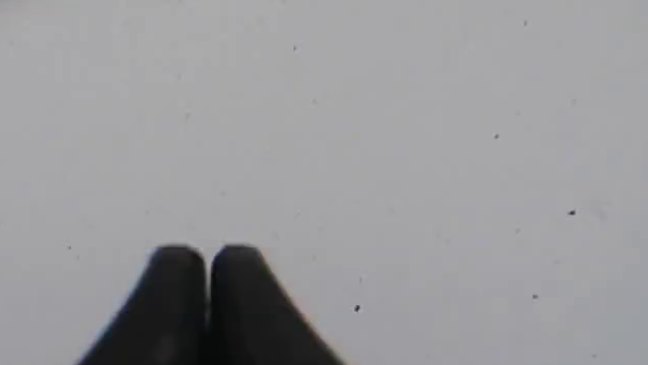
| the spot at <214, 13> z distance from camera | 11.4 inches |
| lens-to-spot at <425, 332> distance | 12.2 inches |
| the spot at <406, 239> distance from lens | 12.1 inches |
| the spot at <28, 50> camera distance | 11.0 inches |
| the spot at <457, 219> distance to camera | 12.2 inches |
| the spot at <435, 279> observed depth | 12.1 inches |
